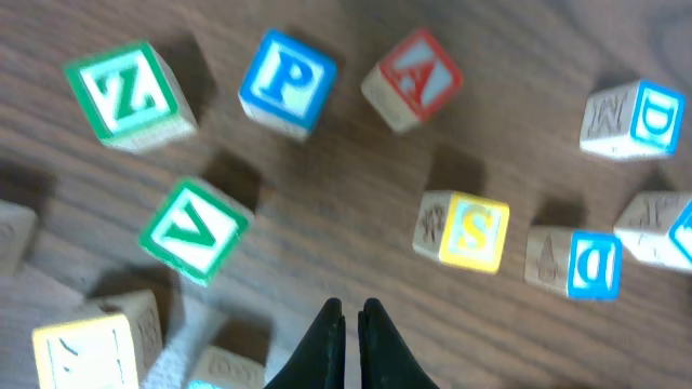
Query: Which way, left or right in the image, would the blue-lettered cube @ (635, 111) be shoved if the yellow-topped cube @ (460, 233) were pushed straight into it?
Result: right
Query: If the camera panned right, would the blue-lettered cube @ (635, 111)'s distance from the centre of the view grow?
Result: no
Query: In a list sorted by decreasing x-coordinate, would an object exactly at the image centre come before or after the yellow-topped cube @ (460, 233)?
Result: after
Query: Using screen coordinates where y increases downward, is the dy needed to move a cursor from the yellow-topped cube @ (460, 233) to the blue-lettered cube @ (635, 111) negative or positive?
Result: negative
